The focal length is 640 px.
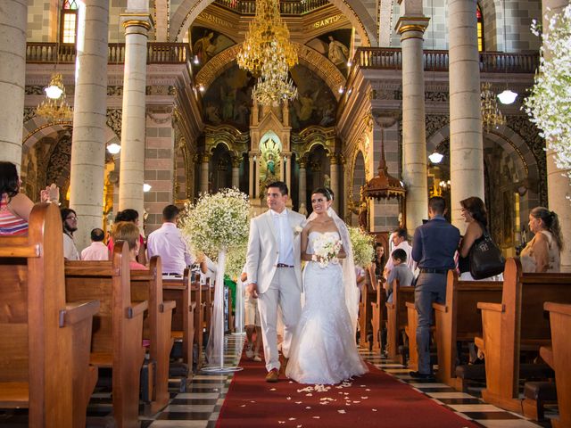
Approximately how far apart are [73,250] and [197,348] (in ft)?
6.41

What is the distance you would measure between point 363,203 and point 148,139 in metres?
7.08

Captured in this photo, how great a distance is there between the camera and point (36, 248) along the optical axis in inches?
98.3

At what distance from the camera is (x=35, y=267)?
8.31 feet

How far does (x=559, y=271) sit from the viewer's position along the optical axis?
23.0ft

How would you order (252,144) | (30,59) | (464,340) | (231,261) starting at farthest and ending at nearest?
(252,144)
(30,59)
(231,261)
(464,340)

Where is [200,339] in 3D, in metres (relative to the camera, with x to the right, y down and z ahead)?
(-1.09, 1.60, 8.21)

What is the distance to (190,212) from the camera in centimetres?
836

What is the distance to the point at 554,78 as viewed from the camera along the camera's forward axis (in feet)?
13.9

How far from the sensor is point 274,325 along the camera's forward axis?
6.75m

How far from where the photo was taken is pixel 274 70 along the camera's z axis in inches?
789

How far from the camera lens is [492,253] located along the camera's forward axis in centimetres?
666

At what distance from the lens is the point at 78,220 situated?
10141mm

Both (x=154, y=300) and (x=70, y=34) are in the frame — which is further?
(x=70, y=34)

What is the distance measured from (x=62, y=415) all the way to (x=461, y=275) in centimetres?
569

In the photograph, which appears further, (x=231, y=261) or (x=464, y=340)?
(x=231, y=261)

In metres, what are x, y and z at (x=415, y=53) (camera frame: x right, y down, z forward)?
(3.12, -3.87, 15.48)

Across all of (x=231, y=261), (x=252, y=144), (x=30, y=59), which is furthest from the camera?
(x=252, y=144)

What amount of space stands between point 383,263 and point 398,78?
5852 millimetres

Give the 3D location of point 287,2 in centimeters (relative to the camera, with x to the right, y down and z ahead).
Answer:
(10, -950, 2886)

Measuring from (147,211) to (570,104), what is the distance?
16.7m

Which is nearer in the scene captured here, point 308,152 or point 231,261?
point 231,261

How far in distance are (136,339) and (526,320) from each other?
3.16 meters
